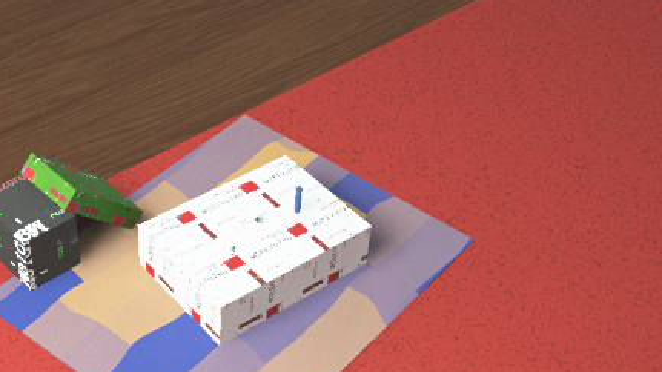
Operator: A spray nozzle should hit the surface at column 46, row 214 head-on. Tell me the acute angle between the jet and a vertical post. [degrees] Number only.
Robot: 0
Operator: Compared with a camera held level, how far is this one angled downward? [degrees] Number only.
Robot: 41
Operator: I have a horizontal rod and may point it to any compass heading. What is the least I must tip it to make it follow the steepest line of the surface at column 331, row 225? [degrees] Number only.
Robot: 0
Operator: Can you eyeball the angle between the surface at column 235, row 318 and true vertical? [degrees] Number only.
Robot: 0
